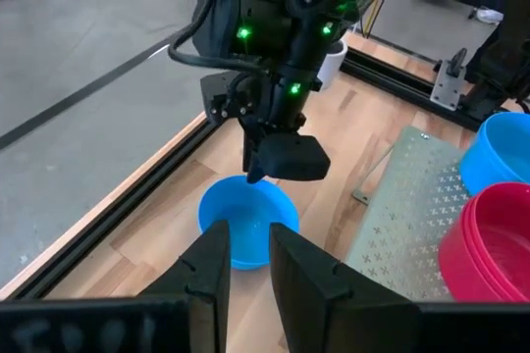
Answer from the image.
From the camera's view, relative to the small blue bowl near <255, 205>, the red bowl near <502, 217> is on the right.
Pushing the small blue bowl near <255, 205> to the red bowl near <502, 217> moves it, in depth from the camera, closer
